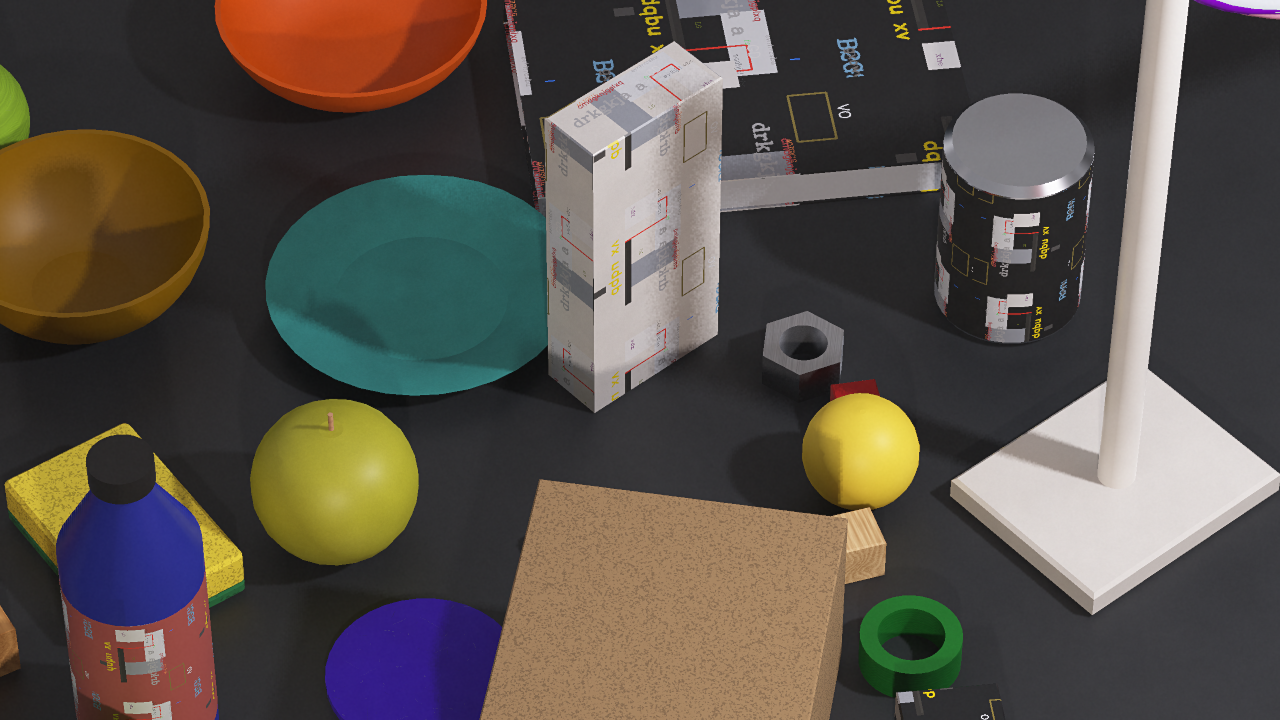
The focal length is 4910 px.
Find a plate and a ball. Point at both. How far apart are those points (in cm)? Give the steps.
Plate: at (413, 285), depth ~ 248.4 cm
Ball: at (860, 451), depth ~ 234.4 cm
Gap in the image plane ~ 23.4 cm
Depth gap = 248.4 - 234.4 = 14.0 cm
Straight-line distance = sqrt(gap in the image plane**2 + depth gap**2) = sqrt(23.4**2 + 14.0**2) = 27.3 cm
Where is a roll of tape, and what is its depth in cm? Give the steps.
Position in the image: (910, 622)
Opposite edges: (859, 646), (961, 646)
Size in pixels = 961 - 859 = 102 px
Physical size ~ 4.8 cm
Depth = focal length * physical size / size in pixels = 4910 * 4.8 / 102 = 231.1 cm
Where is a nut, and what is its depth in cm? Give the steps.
Position in the image: (802, 341)
Opposite edges: (799, 402), (806, 311)
Size in pixels = sqrt((806 - 799)**2 + (402 - 311)**2) = 91 px
Physical size ~ 4.8 cm
Depth = focal length * physical size / size in pixels = 4910 * 4.8 / 91 = 259.0 cm
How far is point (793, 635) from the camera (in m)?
2.201
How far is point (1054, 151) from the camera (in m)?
2.400
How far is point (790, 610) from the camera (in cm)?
221.1
